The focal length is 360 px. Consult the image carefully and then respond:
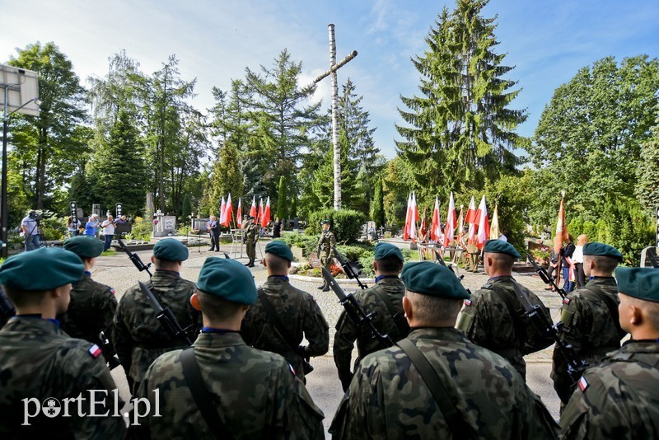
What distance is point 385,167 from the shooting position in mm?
53719

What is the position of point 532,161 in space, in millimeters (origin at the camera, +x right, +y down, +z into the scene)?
(15640, -4537, 28109)

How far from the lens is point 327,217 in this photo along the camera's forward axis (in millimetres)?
15867

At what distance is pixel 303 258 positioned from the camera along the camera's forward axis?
1620cm

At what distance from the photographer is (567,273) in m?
10.3

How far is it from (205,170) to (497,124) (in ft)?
127

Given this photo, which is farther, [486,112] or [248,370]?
[486,112]

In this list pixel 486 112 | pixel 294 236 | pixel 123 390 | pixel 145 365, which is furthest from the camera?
pixel 486 112

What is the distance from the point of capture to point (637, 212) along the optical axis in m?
15.3

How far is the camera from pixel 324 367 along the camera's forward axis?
5.46 meters

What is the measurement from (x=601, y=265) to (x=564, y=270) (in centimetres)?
834

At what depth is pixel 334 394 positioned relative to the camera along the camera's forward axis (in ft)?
14.9

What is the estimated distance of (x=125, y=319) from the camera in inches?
121

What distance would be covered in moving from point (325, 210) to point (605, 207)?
40.9ft

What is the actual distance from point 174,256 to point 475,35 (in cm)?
2994

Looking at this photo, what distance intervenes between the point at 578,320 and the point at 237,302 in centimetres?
314

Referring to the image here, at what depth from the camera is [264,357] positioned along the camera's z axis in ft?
5.60

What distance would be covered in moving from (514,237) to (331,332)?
13.3 metres

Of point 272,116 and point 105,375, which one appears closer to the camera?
point 105,375

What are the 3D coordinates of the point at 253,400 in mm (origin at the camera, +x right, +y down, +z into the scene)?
(-336, 794, 1609)

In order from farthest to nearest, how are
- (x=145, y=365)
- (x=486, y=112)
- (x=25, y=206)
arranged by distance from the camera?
1. (x=486, y=112)
2. (x=25, y=206)
3. (x=145, y=365)

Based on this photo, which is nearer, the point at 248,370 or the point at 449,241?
the point at 248,370

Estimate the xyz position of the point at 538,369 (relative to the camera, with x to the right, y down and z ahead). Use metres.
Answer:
(3.09, 2.21, 5.39)
